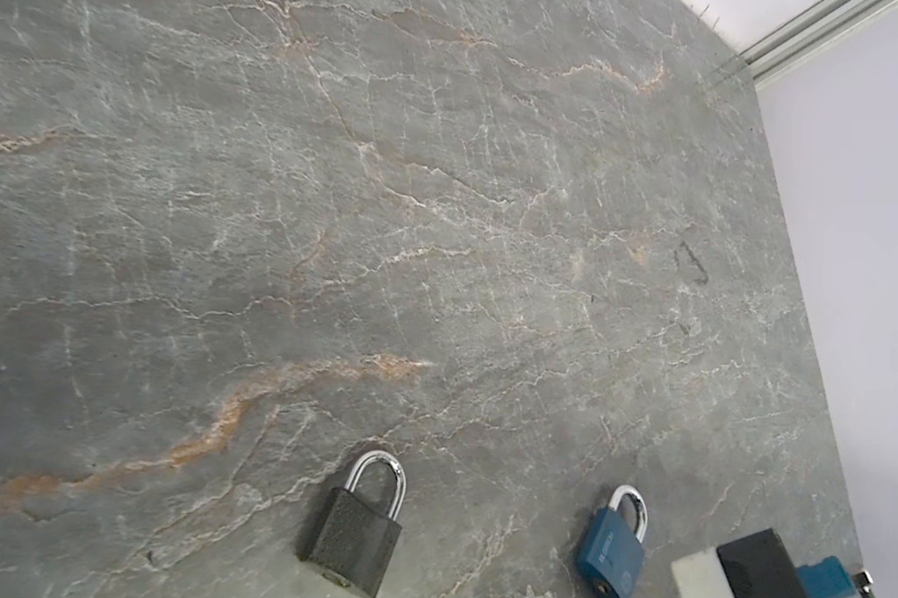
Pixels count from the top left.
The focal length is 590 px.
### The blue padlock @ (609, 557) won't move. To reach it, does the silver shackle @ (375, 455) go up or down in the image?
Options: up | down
down

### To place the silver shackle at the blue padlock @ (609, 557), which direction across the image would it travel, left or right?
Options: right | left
right

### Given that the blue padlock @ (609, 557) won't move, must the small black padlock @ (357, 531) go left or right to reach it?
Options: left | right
right

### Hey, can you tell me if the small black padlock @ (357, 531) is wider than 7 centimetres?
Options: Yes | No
No

